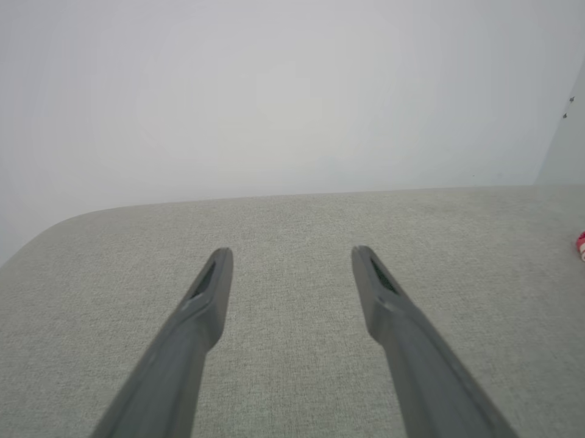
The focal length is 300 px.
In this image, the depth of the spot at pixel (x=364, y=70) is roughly 562 mm.
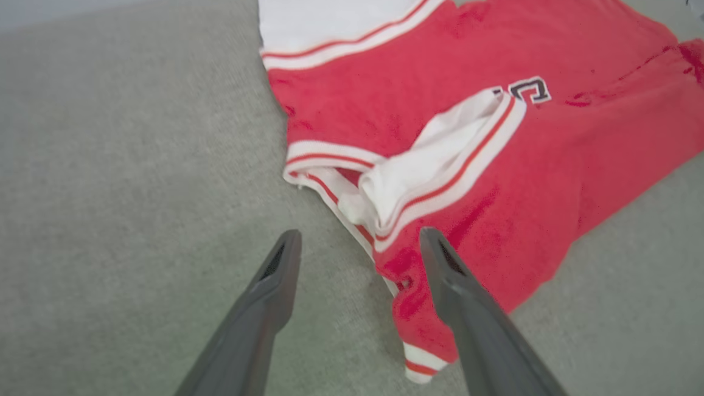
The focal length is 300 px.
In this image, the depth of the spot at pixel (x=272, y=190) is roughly 185 mm.
